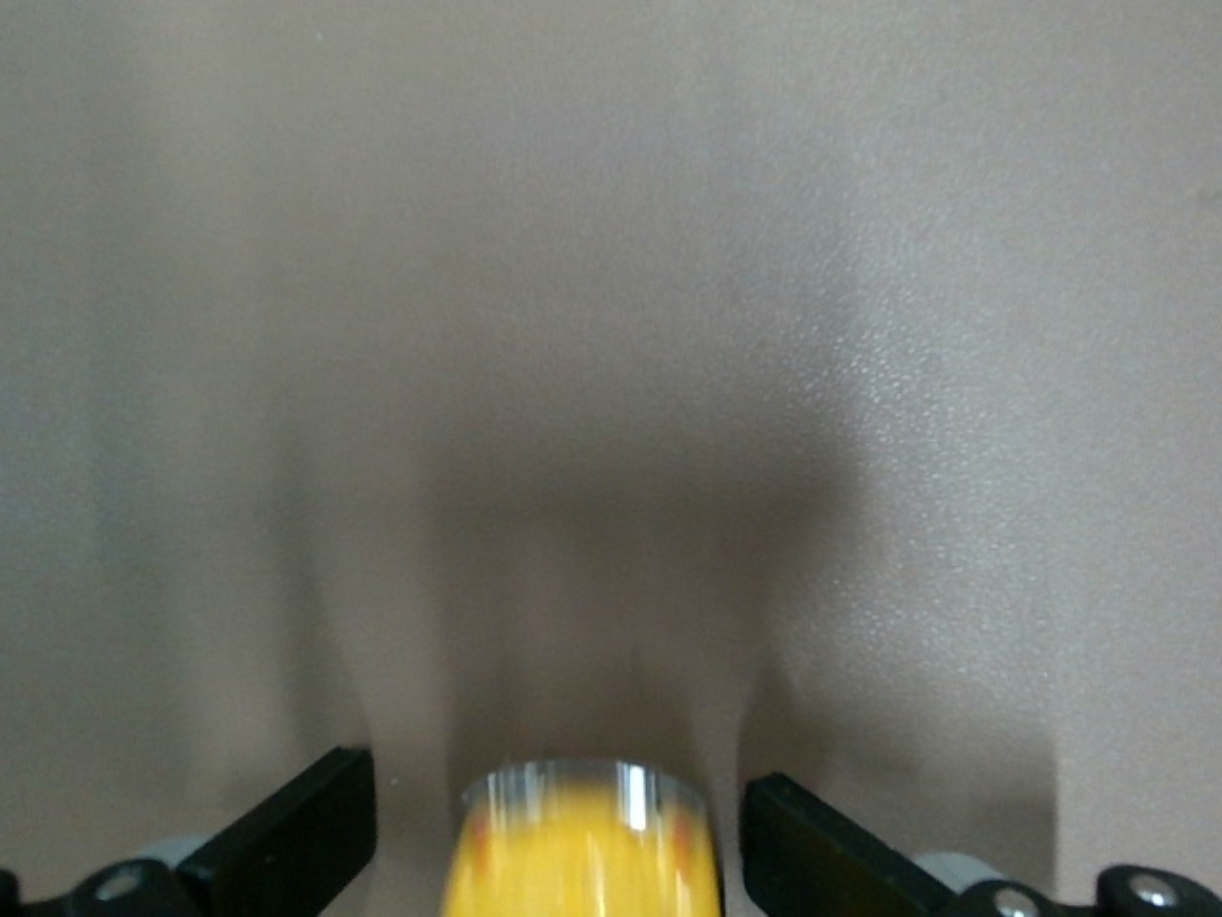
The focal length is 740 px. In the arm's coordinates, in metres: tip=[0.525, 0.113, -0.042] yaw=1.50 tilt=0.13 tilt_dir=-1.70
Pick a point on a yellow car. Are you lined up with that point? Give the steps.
Yellow car: at (566, 839)
Where the gripper would land: (570, 746)
Gap right in the picture ≈ 0.009 m
Gap up in the picture ≈ 0.010 m (as if seen from straight overhead; perspective puts the point's pixel below the landing spot)
Picture right, in the arm's axes = (cos(yaw), sin(yaw)) = (cos(1.50), sin(1.50)) = (0.071, 0.997)
Picture up, in the arm's axes = (-sin(yaw), cos(yaw)) = (-0.997, 0.071)
Move = gap right * picture right + gap up * picture up = 0.009 * (0.071, 0.997) + 0.010 * (-0.997, 0.071) = (-0.009, 0.010) m
Target = tip + move = (0.525, 0.113) + (-0.009, 0.010) = (0.516, 0.123) m
Distance to move = sqrt((-0.009)^2 + 0.010^2) = 0.013 m
Lined up (within 0.02 m)? 0.013 < 0.02, so yes
